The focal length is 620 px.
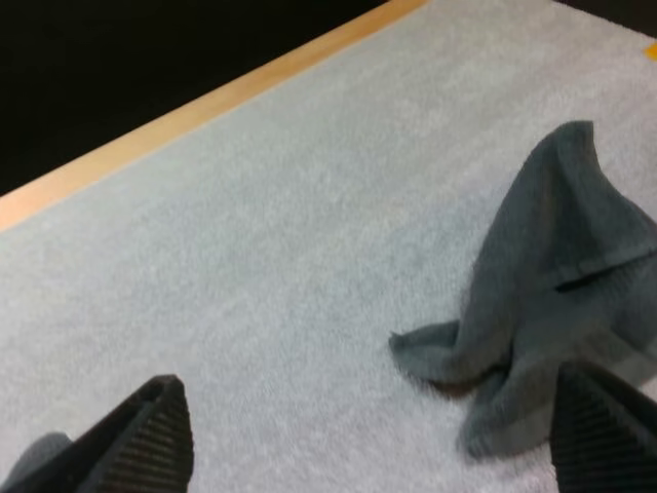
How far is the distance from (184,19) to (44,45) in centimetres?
16.2

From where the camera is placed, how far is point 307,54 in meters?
0.77

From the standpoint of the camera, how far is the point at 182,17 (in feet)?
2.51

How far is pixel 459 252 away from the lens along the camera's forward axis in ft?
1.70

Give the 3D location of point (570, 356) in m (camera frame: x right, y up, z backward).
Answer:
(0.159, -0.069, -0.437)

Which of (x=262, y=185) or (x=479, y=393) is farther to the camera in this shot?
(x=262, y=185)

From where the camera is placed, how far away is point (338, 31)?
2.642 ft

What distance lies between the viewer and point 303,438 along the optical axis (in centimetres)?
42.7

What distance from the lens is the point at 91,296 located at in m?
0.54

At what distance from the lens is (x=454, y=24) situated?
772 millimetres

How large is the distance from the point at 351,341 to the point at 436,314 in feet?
0.23

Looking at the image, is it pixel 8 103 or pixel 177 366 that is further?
pixel 8 103

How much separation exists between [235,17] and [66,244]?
14.67 inches

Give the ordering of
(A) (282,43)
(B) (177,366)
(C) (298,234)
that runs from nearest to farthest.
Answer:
1. (B) (177,366)
2. (C) (298,234)
3. (A) (282,43)

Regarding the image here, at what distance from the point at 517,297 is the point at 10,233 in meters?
0.48

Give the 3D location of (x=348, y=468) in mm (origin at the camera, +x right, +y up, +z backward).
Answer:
(5, -137, -409)

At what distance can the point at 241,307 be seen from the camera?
511 millimetres

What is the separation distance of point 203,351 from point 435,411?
0.604ft

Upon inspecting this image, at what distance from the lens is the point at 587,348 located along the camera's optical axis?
0.44m

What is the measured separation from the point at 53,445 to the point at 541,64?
0.59 metres

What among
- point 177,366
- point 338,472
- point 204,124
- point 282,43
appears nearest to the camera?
point 338,472

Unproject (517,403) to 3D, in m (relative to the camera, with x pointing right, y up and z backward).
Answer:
(0.118, -0.097, -0.421)

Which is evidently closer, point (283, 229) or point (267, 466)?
point (267, 466)
